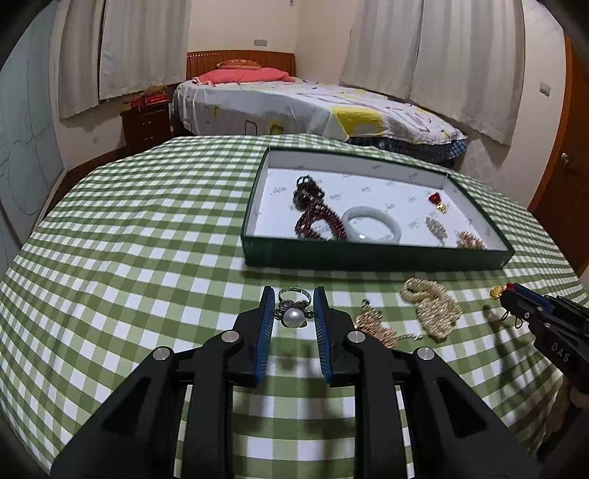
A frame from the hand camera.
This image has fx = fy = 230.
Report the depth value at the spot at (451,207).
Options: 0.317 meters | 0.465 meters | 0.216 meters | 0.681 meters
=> 0.317 meters
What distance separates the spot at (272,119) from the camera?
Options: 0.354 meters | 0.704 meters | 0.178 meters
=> 0.704 meters
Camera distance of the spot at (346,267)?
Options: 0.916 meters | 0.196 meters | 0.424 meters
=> 0.196 meters
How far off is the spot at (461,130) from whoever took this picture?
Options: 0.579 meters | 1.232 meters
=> 1.232 meters
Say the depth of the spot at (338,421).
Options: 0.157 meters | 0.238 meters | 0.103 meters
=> 0.103 meters
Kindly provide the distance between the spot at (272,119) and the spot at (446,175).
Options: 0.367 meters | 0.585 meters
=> 0.585 meters
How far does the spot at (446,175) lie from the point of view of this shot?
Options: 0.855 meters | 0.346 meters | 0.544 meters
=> 0.346 meters
